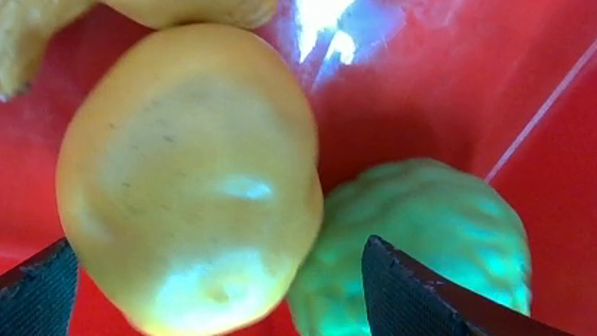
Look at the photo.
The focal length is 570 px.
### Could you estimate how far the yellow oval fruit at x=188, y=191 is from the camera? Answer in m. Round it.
0.12 meters.

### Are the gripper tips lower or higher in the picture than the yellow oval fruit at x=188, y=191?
Lower.

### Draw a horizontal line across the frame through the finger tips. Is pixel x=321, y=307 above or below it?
Below.

